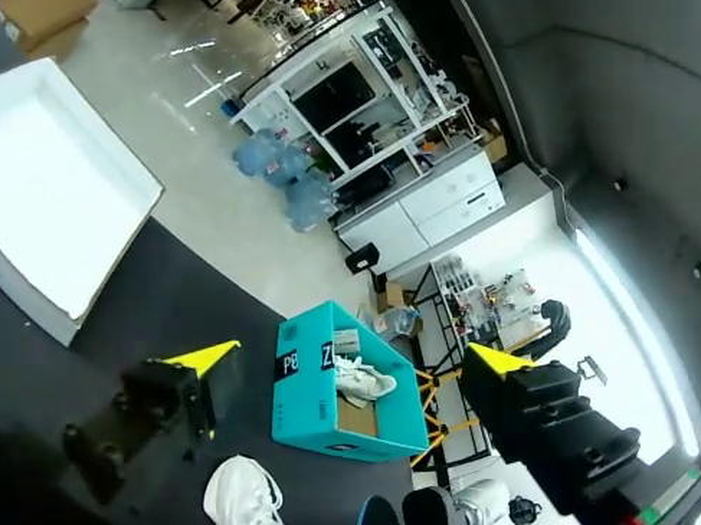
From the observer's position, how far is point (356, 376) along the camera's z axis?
2.225 ft

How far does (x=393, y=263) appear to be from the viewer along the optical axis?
155.54 inches

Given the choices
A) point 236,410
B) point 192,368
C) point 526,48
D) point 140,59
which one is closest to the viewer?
point 192,368

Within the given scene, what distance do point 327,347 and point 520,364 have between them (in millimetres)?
507

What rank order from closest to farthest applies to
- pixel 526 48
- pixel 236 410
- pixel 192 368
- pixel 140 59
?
pixel 192 368 < pixel 236 410 < pixel 140 59 < pixel 526 48

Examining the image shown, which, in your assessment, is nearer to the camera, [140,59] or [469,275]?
[140,59]

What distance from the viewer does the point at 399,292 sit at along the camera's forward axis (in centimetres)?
375.3

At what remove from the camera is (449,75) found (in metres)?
2.83

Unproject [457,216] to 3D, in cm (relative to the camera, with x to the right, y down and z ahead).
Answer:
(129.3, -54.7, 349.4)

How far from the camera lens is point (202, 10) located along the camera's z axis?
2.98m

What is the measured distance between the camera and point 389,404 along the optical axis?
0.82 metres

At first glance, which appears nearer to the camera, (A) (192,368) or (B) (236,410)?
(A) (192,368)

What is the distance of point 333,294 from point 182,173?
1710 mm

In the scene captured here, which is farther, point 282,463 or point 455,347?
point 455,347

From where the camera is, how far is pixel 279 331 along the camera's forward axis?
679mm

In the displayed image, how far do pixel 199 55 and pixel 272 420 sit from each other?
11.960ft

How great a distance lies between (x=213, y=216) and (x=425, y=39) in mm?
2912

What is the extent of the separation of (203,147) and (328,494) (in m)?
2.36

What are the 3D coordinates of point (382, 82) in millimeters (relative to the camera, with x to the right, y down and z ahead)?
(336, -1874, 2765)

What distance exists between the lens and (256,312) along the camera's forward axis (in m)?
0.65

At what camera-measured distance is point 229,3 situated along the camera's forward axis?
3.16 metres

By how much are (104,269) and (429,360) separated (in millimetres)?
3680

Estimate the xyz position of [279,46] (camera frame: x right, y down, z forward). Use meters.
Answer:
(-0.972, -2.930, 3.298)
